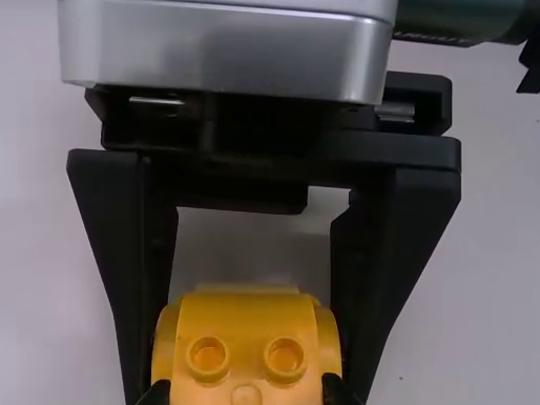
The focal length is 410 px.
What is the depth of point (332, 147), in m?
0.10
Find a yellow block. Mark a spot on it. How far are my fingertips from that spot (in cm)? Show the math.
Where the fingertips would meet: pixel (246, 401), depth ≈ 9.5 cm
Yellow block: pixel (246, 353), depth ≈ 8.8 cm
Ahead = object depth - fingertip depth = 8.8 - 9.5 = -0.7 cm
Right of the fingertips ≈ 0.0 cm
Down from the fingertips ≈ -1.3 cm
Straight-line distance = sqrt(ahead^2 + right^2 + down^2) = sqrt((-0.7)^2 + 0.0^2 + (-1.3)^2) = 1.5 cm
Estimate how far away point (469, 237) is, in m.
0.18
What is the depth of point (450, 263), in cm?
17.4
